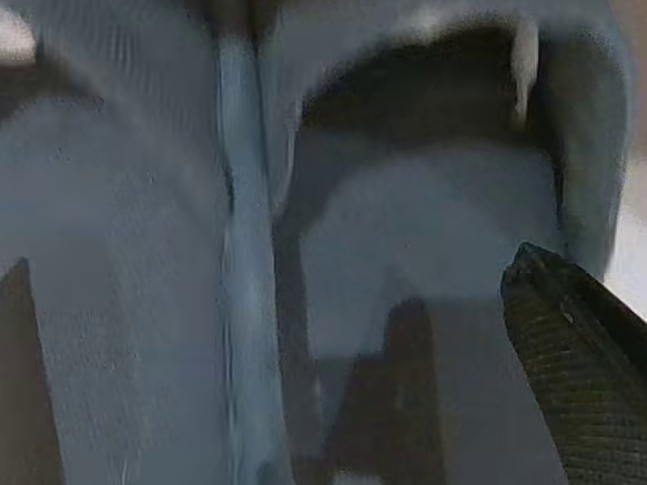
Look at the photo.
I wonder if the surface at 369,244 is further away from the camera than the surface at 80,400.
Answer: yes
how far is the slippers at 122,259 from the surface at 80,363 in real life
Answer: around 2.1 cm
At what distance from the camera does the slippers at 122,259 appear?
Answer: around 13.2 cm
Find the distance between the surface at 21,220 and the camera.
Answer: around 13.3 cm
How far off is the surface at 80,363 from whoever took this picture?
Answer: around 12.7 cm
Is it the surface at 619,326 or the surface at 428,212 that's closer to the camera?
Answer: the surface at 619,326
